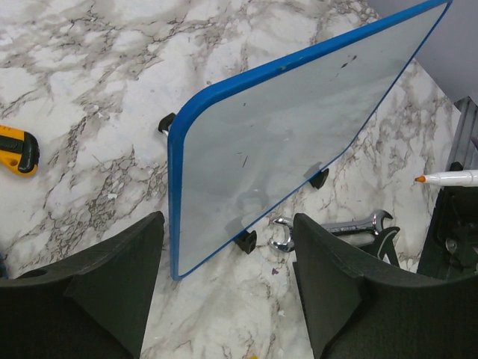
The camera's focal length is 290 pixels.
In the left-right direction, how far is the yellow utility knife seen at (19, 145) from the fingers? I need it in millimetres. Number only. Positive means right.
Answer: -181
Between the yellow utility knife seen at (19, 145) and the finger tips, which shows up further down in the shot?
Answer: the finger tips
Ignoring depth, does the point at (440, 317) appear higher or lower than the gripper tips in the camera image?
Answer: lower
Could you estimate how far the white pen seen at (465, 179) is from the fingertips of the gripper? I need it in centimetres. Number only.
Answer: 14.1
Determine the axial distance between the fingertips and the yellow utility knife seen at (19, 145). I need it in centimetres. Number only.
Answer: 10.0
